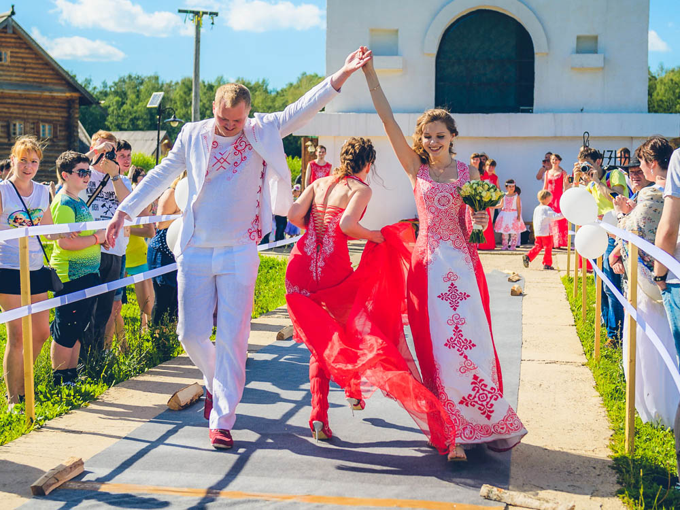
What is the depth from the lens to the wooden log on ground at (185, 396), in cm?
553.9
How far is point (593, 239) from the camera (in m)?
5.836
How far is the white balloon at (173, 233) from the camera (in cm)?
642.6
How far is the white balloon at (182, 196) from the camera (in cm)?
623.8
